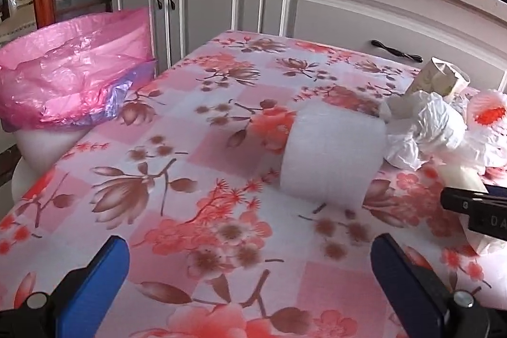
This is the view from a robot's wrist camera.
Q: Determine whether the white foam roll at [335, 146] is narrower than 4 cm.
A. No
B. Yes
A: A
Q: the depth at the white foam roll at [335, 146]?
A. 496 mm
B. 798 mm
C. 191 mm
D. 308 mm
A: C
